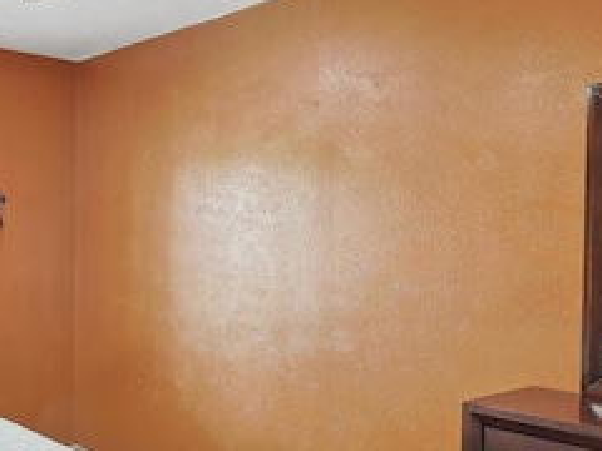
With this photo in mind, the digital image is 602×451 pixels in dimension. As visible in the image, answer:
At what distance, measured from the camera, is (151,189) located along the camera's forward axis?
3894 mm

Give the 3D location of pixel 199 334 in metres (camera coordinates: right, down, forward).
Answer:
(-0.51, 0.54, 3.65)

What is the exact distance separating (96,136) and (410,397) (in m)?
2.34

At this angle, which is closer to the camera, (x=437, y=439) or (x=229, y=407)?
(x=437, y=439)

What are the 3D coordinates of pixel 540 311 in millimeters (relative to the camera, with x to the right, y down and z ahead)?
(725, 281, 2639)

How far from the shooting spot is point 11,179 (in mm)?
3965

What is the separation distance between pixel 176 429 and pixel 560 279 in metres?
2.01

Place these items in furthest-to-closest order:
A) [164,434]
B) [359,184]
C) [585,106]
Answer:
[164,434] → [359,184] → [585,106]

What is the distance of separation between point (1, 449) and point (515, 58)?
2.15 meters

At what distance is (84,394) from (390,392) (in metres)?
2.07

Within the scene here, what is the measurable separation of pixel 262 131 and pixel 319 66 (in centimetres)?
39

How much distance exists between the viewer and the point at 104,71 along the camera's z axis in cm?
417

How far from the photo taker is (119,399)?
13.2 ft

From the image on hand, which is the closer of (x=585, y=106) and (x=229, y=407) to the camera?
(x=585, y=106)

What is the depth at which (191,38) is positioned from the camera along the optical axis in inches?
146

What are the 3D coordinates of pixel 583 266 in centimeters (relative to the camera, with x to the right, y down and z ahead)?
(82, 13, 256)

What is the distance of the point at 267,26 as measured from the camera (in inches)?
134

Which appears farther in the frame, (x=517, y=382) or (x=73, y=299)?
(x=73, y=299)

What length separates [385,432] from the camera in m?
2.98

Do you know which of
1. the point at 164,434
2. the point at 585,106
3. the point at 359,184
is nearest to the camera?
the point at 585,106

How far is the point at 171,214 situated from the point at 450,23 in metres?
1.62

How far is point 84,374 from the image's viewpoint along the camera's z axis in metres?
4.25

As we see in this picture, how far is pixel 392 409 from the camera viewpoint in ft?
9.73
